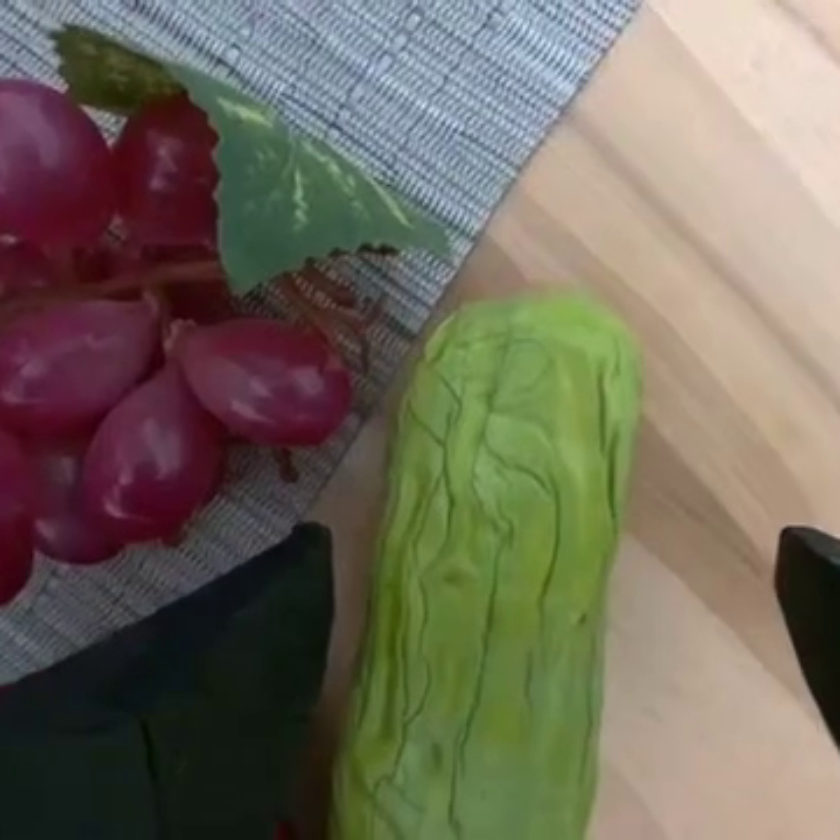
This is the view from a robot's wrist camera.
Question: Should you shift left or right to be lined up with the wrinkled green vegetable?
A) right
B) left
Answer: B

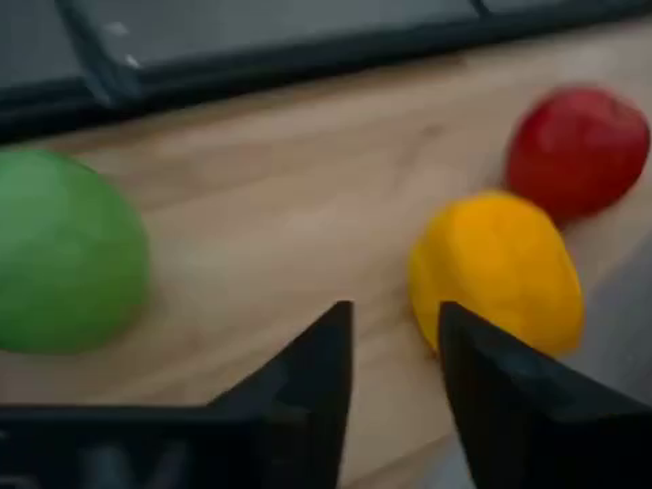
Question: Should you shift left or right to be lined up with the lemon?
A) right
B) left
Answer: A

